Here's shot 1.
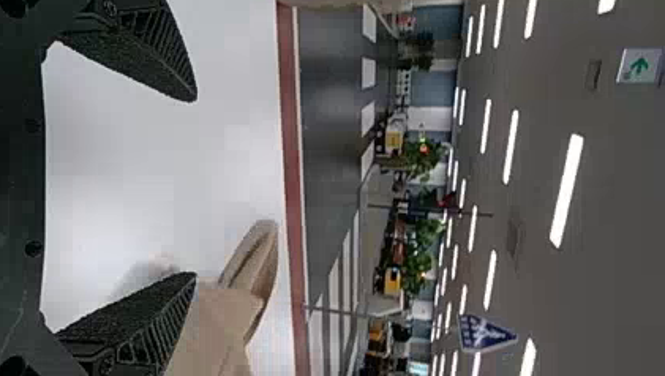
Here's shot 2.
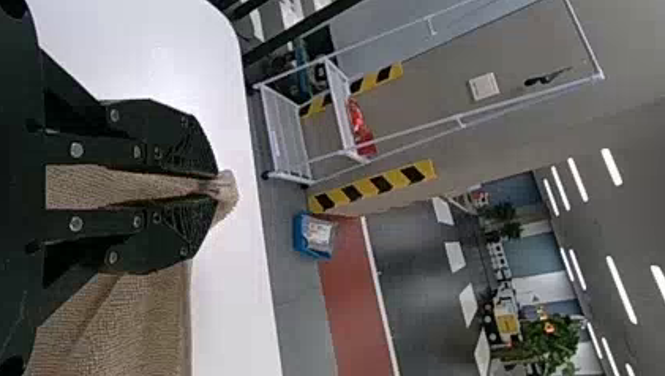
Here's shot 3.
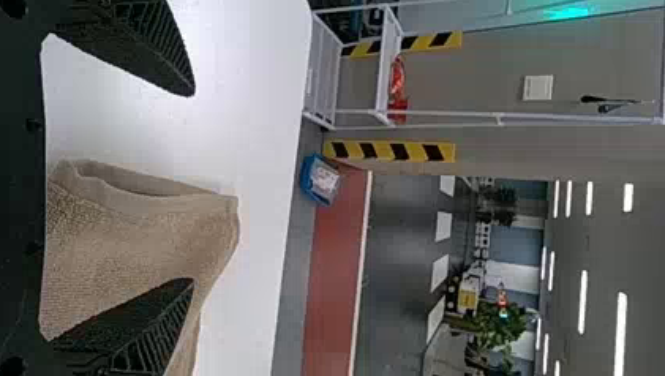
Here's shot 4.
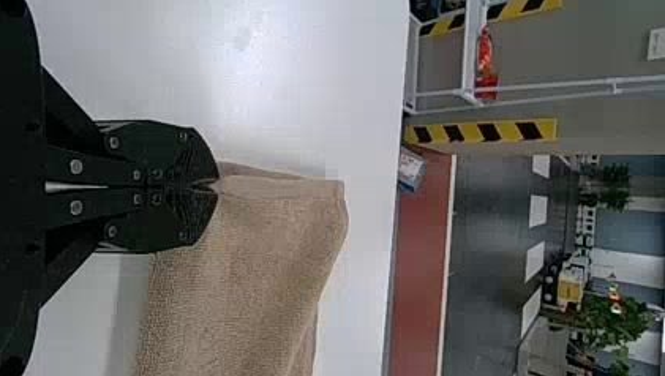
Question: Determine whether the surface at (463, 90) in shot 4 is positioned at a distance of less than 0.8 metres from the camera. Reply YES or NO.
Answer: NO

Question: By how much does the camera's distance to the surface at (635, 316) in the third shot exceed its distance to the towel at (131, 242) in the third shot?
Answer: around 4.12 metres

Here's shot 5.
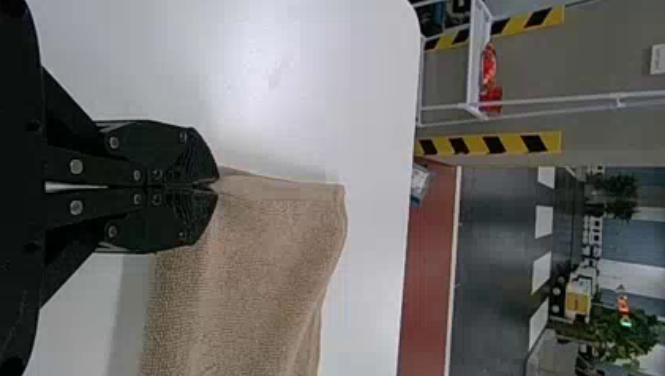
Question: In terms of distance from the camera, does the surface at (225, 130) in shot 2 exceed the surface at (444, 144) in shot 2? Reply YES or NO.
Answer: NO

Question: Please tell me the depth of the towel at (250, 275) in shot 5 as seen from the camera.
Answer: around 0.26 metres

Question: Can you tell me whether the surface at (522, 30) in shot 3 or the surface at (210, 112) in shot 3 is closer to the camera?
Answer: the surface at (210, 112) in shot 3

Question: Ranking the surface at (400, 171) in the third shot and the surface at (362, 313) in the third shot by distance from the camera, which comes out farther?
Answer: the surface at (362, 313) in the third shot

